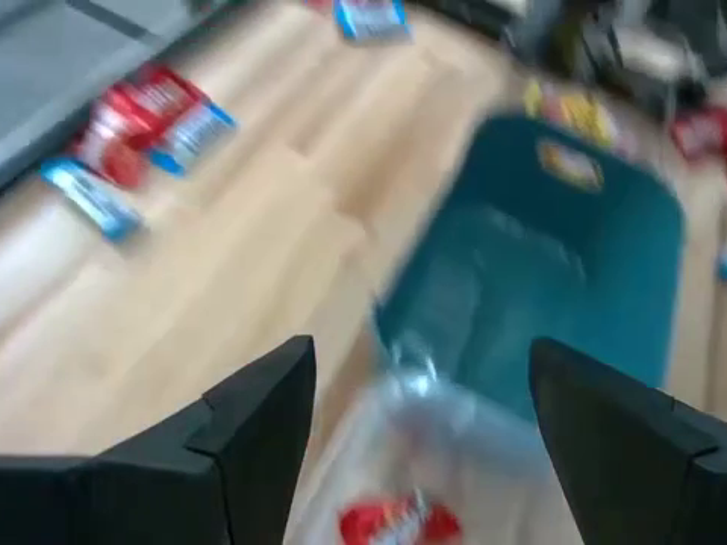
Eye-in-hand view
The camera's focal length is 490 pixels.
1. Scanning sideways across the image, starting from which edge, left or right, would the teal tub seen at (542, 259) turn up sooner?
right
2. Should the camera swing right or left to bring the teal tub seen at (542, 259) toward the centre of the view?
right
